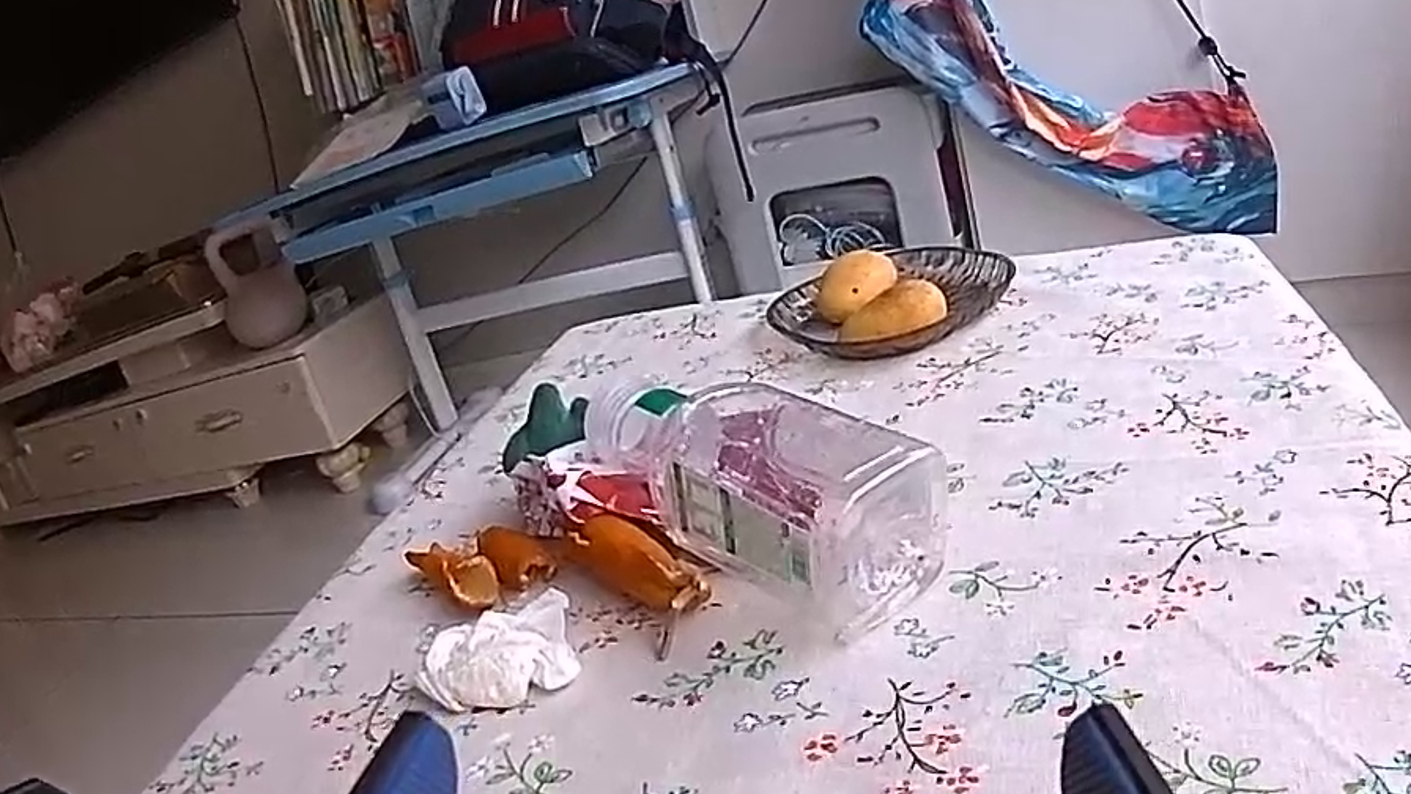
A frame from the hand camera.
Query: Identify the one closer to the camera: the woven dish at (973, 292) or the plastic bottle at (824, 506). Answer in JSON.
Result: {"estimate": "plastic bottle"}
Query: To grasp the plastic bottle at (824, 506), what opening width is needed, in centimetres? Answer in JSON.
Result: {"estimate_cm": 6.7}
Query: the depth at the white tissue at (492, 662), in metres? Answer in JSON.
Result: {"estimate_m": 0.332}
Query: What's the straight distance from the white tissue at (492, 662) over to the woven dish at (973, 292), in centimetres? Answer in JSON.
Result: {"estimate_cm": 39.1}
